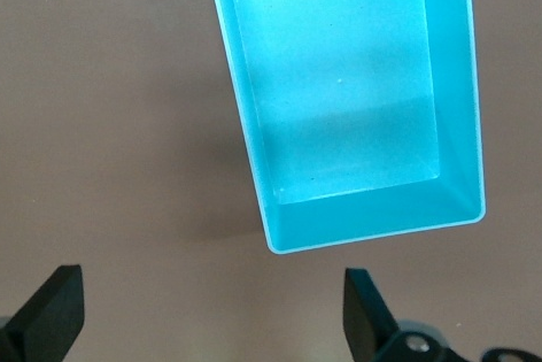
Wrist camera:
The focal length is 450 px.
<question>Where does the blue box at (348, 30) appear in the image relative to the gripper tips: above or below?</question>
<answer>above</answer>
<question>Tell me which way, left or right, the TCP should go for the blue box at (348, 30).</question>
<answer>right</answer>
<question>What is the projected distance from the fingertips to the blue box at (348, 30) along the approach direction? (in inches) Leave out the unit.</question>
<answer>15.0</answer>
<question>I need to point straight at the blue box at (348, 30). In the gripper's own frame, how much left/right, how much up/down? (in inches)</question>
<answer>right 5.3, up 4.7</answer>
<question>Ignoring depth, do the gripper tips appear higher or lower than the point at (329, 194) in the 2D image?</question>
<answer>lower</answer>
